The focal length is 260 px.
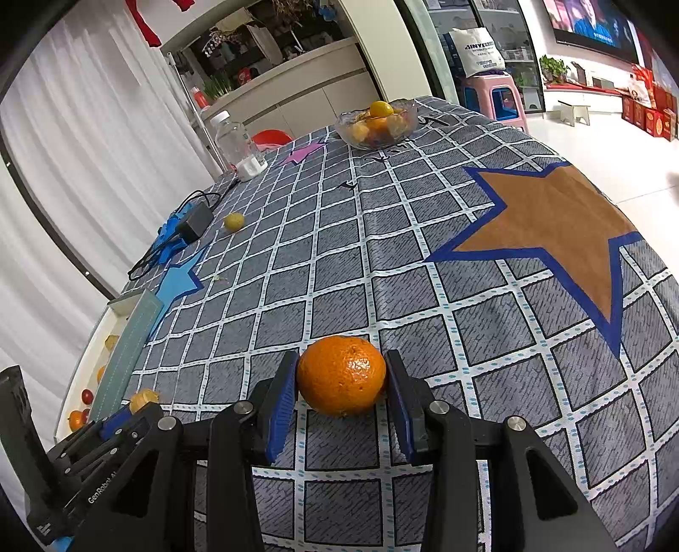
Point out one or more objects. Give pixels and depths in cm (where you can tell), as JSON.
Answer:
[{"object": "grey grid cloth", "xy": [339, 272], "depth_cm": 18.5}, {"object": "pink stool", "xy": [494, 95]}]

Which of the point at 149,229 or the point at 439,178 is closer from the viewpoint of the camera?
the point at 439,178

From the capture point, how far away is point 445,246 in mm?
161

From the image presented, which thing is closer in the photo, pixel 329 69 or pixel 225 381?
pixel 225 381

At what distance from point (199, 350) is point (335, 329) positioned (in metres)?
0.126

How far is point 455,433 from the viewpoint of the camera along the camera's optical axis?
0.061 m

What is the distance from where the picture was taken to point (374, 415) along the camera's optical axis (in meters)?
0.112

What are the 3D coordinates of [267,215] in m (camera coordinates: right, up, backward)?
(-0.093, 0.092, -0.308)

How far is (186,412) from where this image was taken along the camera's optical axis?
0.155 meters

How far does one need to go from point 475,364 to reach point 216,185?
686mm

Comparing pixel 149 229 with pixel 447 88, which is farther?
pixel 447 88

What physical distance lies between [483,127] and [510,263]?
211 mm

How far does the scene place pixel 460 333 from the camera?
12.2 cm

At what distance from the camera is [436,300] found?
139 mm

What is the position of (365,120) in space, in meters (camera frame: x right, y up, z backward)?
(0.031, 0.228, -0.299)

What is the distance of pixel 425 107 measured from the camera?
383 millimetres

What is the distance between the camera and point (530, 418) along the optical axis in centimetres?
8.1

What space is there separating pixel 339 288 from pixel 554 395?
0.143 meters
